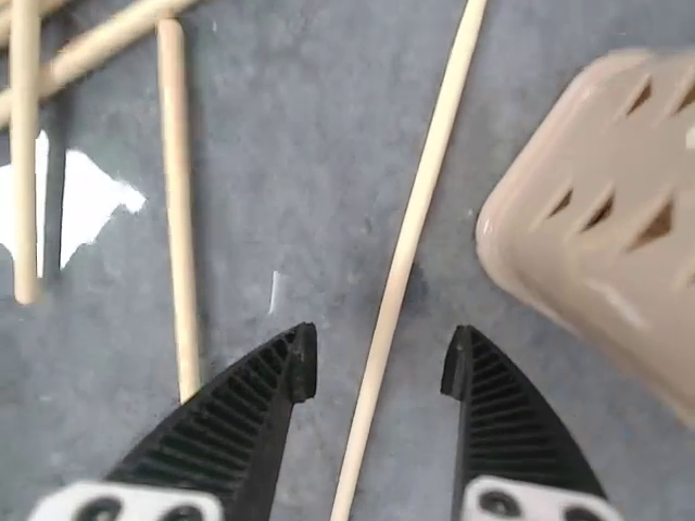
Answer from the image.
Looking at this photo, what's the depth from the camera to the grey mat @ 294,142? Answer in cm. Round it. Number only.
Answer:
13
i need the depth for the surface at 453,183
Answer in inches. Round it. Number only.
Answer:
5
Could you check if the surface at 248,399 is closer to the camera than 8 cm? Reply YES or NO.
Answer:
NO.
